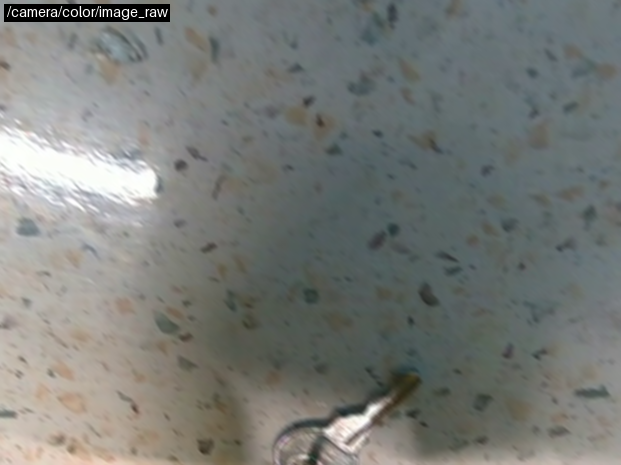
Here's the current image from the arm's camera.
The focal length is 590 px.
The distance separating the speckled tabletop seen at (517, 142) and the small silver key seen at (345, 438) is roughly 5.5 centimetres.
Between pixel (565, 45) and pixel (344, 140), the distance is 2.9 centimetres.
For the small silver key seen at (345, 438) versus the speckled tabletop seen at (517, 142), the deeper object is the small silver key.
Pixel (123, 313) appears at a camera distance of 8.7 centimetres.
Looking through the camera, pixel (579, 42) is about 7.0 centimetres away.
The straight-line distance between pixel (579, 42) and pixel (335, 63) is 2.9 centimetres.
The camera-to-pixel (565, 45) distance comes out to 7.0 centimetres.
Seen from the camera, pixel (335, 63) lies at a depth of 7.2 centimetres.
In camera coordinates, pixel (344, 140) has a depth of 7.6 centimetres.
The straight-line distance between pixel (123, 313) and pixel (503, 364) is 5.9 centimetres.
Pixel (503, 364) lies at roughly 9.0 centimetres from the camera.
